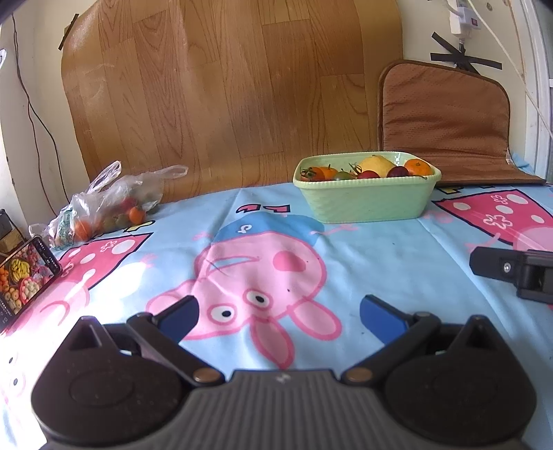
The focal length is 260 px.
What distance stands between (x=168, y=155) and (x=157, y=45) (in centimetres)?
24.8

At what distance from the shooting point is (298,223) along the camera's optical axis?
295mm

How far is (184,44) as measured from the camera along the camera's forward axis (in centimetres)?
36.6

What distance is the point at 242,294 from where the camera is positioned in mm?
198

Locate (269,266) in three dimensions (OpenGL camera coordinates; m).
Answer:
(-0.012, -0.025, -0.229)

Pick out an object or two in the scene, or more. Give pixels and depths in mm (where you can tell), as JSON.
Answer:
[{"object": "yellow lemon", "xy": [374, 164], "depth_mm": 273}, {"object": "wood-pattern sheet", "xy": [225, 86], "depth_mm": 414}, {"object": "Peppa Pig cloth", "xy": [380, 260], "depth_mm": 212}, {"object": "clear plastic bag", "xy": [110, 204]}, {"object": "light green basket", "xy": [366, 203], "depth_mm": 257}, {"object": "phone", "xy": [24, 273]}]

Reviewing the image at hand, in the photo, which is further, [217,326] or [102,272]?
[102,272]

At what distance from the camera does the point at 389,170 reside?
0.267m

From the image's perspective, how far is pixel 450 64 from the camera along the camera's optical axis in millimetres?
366

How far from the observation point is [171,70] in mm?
394

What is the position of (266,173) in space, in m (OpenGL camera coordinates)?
(-0.032, 0.128, -0.500)

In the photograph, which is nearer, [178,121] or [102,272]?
[102,272]

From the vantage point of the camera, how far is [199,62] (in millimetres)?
387

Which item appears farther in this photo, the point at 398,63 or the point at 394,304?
the point at 398,63

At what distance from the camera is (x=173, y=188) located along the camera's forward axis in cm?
48.1

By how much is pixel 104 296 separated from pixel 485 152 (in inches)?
28.99

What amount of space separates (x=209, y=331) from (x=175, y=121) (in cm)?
44.9

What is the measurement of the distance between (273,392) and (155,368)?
33 mm
